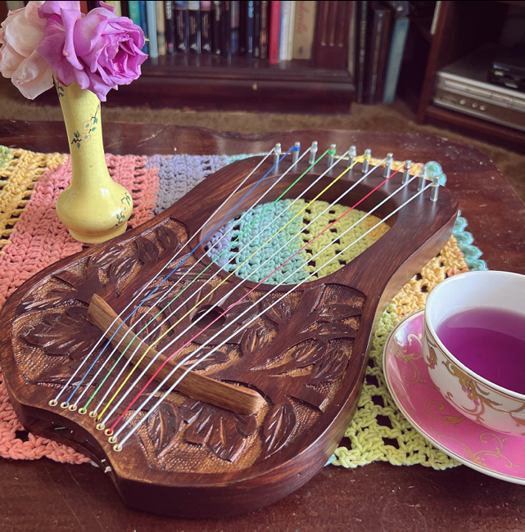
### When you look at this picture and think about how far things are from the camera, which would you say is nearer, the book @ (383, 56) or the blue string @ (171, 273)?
The blue string

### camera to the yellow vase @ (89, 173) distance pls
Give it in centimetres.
Roughly 80.9 centimetres

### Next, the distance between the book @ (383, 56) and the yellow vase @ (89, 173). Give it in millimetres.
Roughly 1124 millimetres

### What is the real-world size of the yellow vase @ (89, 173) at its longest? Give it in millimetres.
Roughly 147 millimetres

